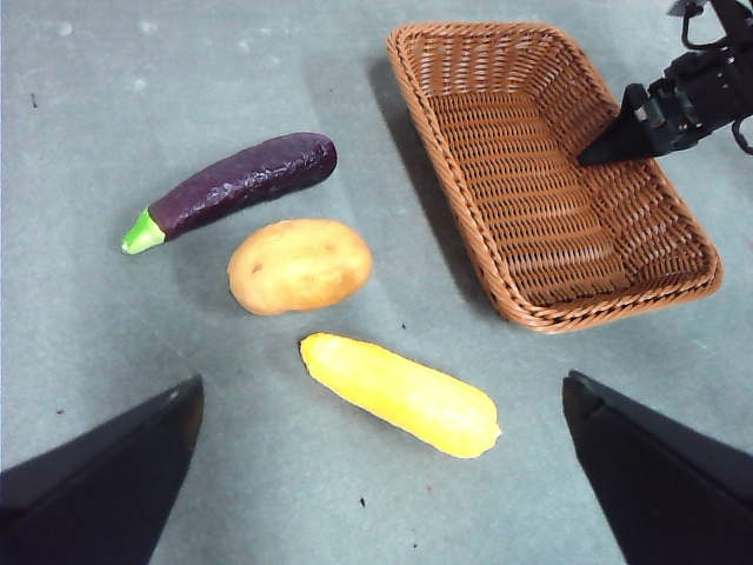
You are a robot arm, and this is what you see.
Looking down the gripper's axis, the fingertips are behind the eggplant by 267 mm.
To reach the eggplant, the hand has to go left.
